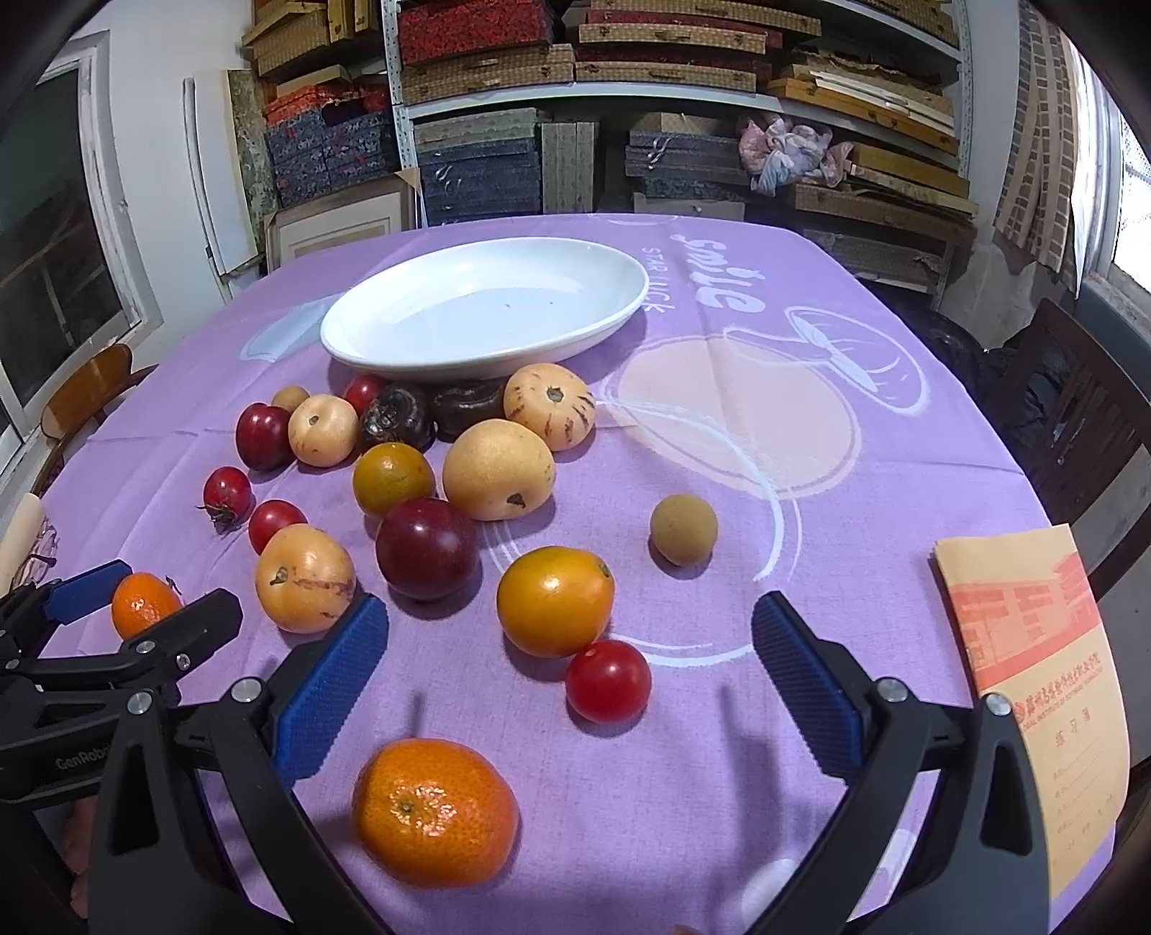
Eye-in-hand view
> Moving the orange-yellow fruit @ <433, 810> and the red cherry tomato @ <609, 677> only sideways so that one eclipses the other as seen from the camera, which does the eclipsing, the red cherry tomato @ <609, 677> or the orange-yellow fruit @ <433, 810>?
the orange-yellow fruit
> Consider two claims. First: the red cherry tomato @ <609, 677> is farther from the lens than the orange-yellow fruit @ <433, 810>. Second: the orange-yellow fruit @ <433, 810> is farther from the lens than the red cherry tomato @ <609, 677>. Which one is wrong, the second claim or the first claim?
the second claim
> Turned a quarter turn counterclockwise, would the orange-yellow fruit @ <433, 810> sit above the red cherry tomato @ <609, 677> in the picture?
no
